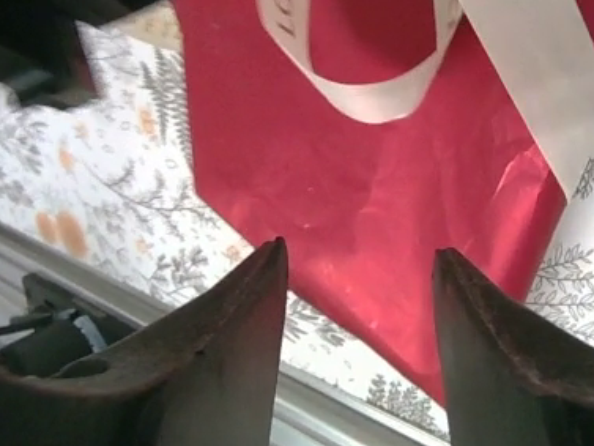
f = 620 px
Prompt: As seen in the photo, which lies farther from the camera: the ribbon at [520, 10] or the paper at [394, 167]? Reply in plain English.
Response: Checking the ribbon at [520, 10] against the paper at [394, 167], the farther from the camera turns out to be the paper.

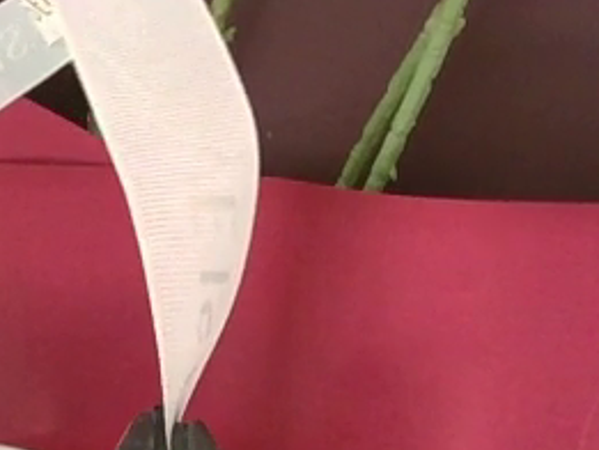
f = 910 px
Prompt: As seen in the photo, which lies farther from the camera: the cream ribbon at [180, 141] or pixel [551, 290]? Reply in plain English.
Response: Checking the cream ribbon at [180, 141] against pixel [551, 290], the farther from the camera turns out to be pixel [551, 290].

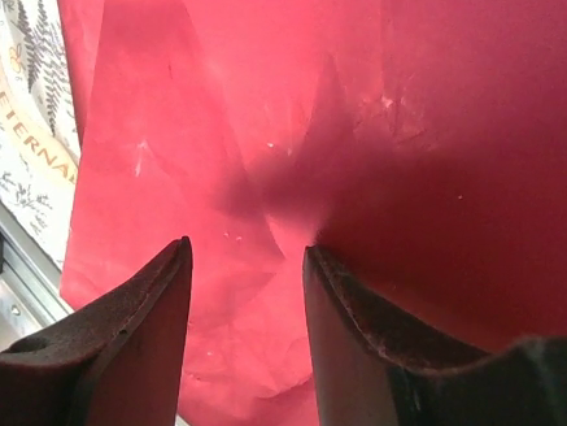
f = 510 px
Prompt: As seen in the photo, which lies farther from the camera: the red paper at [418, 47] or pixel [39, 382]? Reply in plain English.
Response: Checking the red paper at [418, 47] against pixel [39, 382], the farther from the camera turns out to be the red paper at [418, 47].

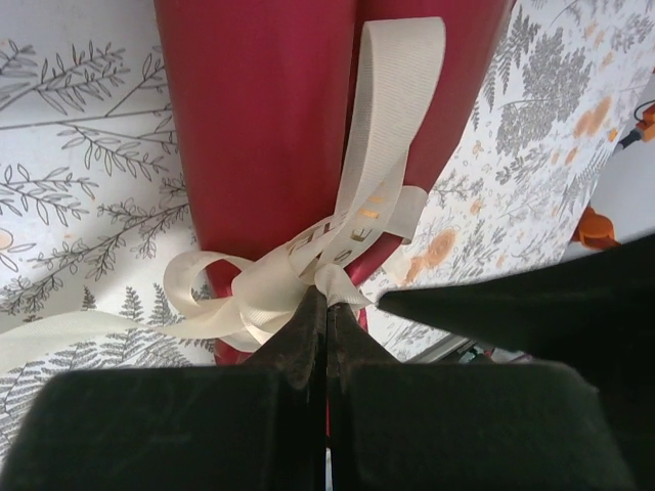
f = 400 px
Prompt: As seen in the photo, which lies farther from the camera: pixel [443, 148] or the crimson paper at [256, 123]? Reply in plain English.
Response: Checking pixel [443, 148] against the crimson paper at [256, 123], the farther from the camera turns out to be pixel [443, 148].

